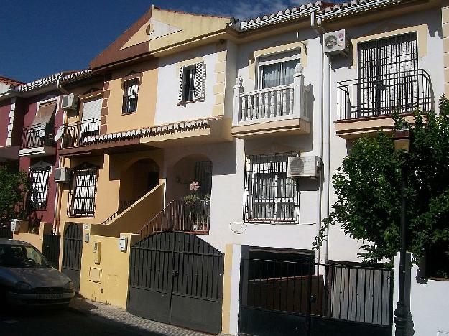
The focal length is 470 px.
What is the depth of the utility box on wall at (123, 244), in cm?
1175.8
